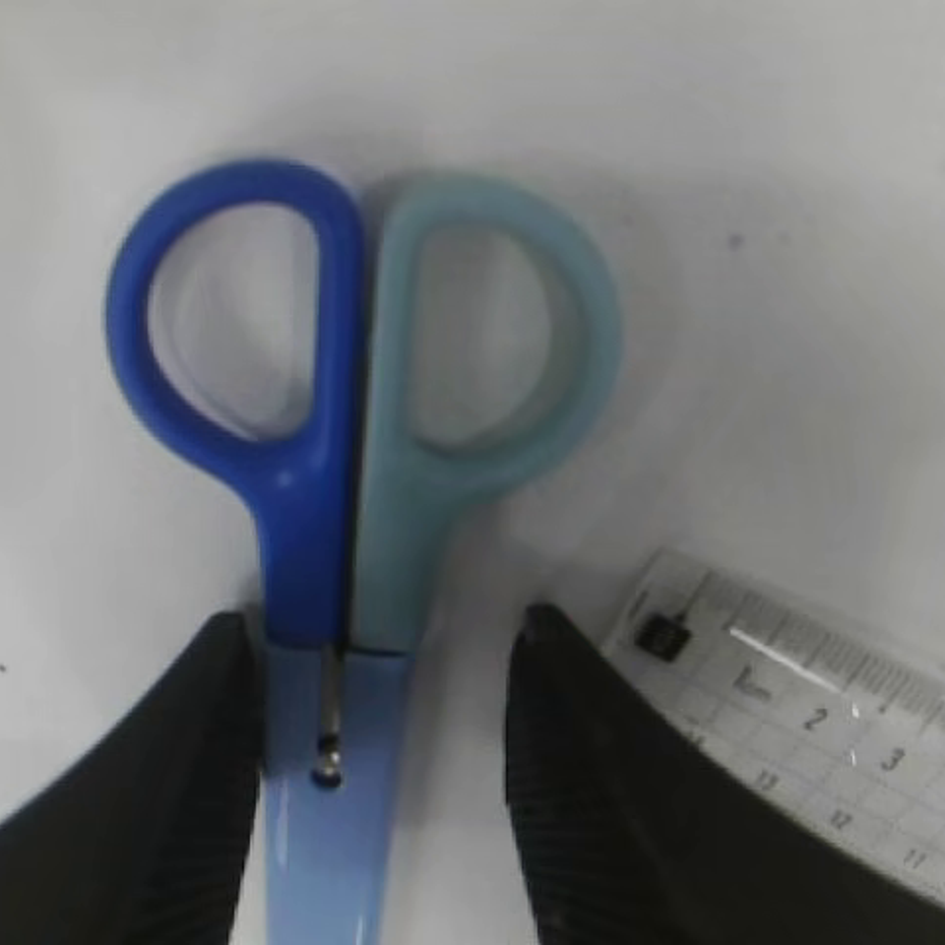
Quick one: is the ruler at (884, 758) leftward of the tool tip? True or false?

False.

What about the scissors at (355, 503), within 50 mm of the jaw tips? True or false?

True.

